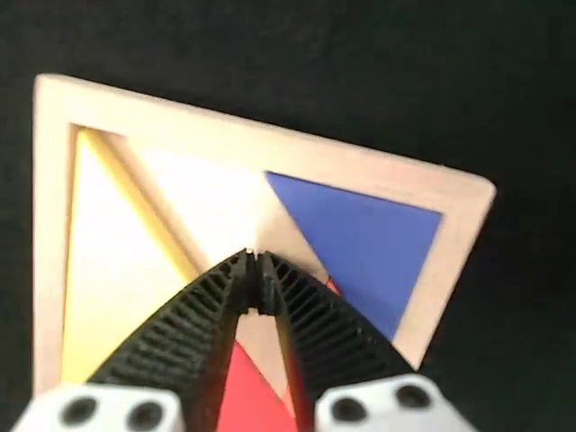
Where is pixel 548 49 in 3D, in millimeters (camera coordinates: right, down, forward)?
(67, -40, 104)

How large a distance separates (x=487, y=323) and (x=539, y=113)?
0.067m

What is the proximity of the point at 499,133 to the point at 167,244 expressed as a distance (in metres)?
0.103

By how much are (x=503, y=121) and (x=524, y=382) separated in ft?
0.296

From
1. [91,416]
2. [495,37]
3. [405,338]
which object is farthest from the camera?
[405,338]

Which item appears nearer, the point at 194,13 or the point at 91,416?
the point at 91,416

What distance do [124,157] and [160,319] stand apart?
53 mm

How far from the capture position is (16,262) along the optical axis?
0.144 meters

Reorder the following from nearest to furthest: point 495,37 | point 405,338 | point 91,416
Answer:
point 91,416, point 495,37, point 405,338

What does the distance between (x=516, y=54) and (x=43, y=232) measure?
14.7 centimetres

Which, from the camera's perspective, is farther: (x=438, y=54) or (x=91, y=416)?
(x=438, y=54)

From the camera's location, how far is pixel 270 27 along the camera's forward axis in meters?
0.109

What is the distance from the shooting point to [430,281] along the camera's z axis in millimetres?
126

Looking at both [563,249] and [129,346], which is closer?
[129,346]

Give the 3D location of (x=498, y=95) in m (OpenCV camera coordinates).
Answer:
(0.057, -0.030, 0.109)

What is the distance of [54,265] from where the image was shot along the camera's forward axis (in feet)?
0.447

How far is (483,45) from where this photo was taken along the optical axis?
0.345 feet

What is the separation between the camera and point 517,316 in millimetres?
130

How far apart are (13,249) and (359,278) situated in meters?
0.118

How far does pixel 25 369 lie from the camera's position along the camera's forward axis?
0.527 ft

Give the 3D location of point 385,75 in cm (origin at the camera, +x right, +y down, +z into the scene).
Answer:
(2.8, -3.6, 11.0)

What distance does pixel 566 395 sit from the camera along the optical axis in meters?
0.139

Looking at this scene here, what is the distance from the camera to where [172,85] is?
4.62 inches
